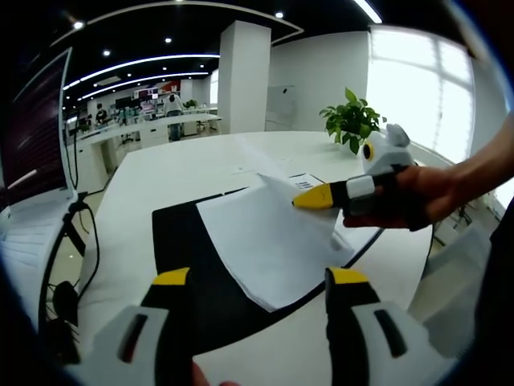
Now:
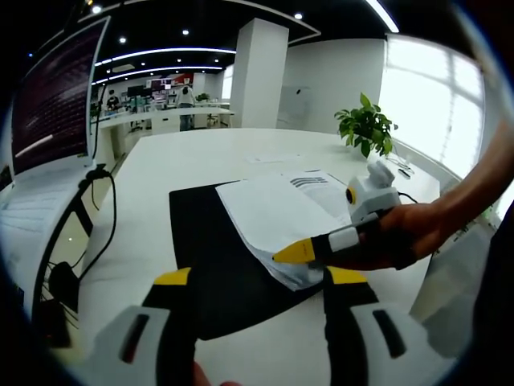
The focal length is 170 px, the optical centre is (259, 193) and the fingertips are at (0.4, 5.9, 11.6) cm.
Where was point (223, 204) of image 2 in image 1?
[203, 223]
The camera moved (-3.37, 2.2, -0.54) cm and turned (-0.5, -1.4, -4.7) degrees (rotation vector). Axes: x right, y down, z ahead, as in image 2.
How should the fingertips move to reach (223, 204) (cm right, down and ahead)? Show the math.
Same point in image 1: (203, 223)
Lens distortion: too large to triangulate
Depth ≈ 34.2 cm
Right of the camera = (x - centre x) × depth / focal length = (223 - 259) × 34.2 / 170 = -7.2 cm
Down from the camera = (y - centre y) × depth / focal length = (204 - 193) × 34.2 / 170 = 2.2 cm
From the fingertips = (right, down, depth) - fingertips = (-7.2, 2.2, 34.2) - (0.4, 5.9, 11.6) = (-7.6, -3.7, 22.6) cm
Between the fingers? no
